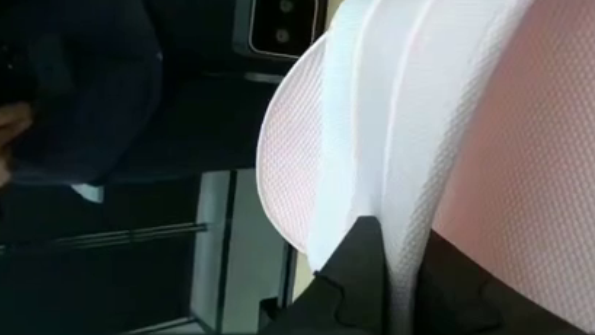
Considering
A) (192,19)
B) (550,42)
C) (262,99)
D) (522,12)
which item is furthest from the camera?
(262,99)

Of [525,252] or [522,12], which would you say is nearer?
[522,12]

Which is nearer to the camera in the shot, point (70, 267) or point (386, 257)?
point (386, 257)

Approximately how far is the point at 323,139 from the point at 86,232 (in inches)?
100.72

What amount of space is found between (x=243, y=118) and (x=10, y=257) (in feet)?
6.240

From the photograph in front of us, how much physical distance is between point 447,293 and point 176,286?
282.2 centimetres

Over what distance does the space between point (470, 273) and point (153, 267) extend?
9.012 feet

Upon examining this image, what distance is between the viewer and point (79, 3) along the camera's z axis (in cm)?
72.7

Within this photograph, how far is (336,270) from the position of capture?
3.01 inches

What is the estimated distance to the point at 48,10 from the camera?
71.0 centimetres

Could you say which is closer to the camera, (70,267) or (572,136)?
(572,136)

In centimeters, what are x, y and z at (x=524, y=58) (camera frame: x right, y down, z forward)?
(5.5, -2.6, 10.9)

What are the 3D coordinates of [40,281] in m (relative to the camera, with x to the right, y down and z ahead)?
(-1.235, 0.550, 2.401)

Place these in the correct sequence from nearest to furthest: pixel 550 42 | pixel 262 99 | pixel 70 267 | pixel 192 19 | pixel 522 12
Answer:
1. pixel 522 12
2. pixel 550 42
3. pixel 192 19
4. pixel 262 99
5. pixel 70 267

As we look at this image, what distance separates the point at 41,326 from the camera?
244.1cm

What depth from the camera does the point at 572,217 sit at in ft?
0.385

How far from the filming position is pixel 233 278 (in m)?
2.421

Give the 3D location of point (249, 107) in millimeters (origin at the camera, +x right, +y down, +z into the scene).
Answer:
(-94, -123, 966)

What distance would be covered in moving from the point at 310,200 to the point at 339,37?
0.061m

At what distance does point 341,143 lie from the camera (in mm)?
141

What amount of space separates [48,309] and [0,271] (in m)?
0.294

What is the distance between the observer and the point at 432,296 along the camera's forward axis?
70mm

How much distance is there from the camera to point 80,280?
249.0 centimetres
